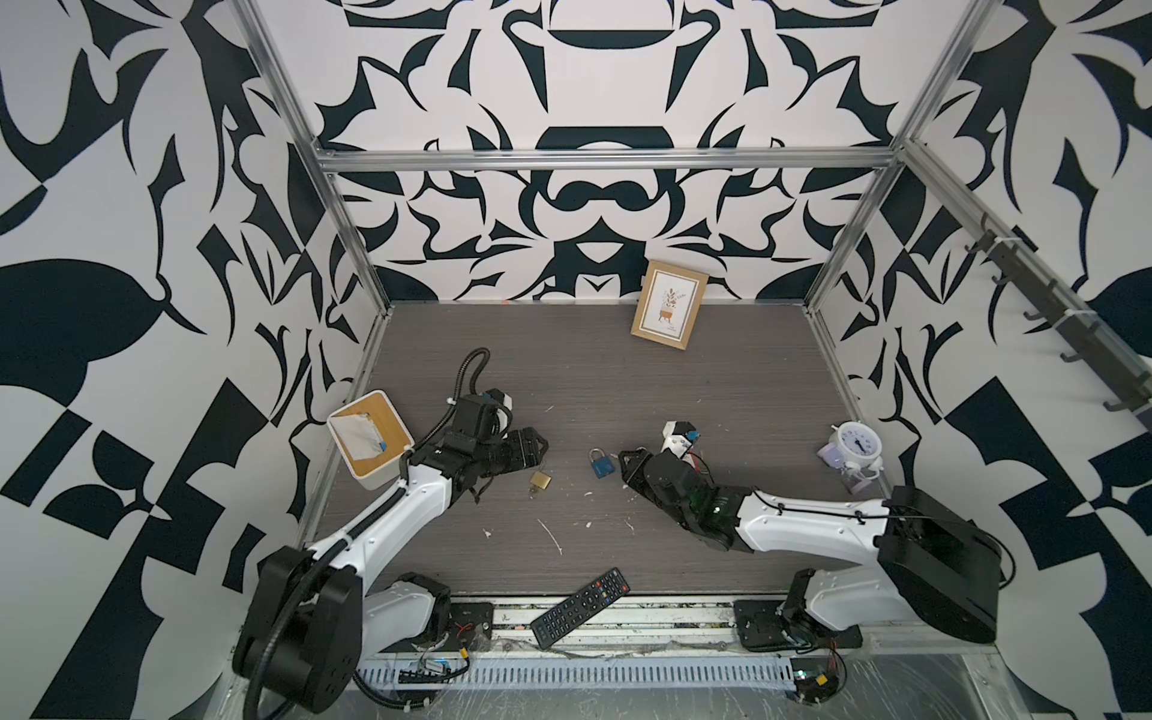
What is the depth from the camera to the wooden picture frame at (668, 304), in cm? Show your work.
Actual size: about 18.7 cm
Opposite edges: (656, 340), (679, 267)
Apparent size = sqrt((679 - 656)^2 + (340 - 267)^2) = 77 px
Focal length: about 450 px
Depth = focal length * actual size / apparent size = 450 * 18.7 / 77 = 109.3 cm
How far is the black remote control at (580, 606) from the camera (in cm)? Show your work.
Actual size: about 17.6 cm
Opposite edges: (536, 636), (625, 577)
Apparent size = sqrt((625 - 536)^2 + (636 - 577)^2) = 107 px
Depth = focal length * actual size / apparent size = 450 * 17.6 / 107 = 74.0 cm
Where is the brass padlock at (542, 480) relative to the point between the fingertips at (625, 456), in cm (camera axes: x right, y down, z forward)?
-16.3, 6.1, 6.0
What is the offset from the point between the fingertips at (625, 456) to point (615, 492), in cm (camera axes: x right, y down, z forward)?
-1.4, 8.1, 4.6
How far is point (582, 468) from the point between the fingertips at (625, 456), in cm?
11.5
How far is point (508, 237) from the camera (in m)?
1.13
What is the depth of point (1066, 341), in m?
0.60
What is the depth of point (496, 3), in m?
0.76
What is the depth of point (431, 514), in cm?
57.2
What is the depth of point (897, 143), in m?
0.93
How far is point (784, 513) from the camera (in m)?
0.56
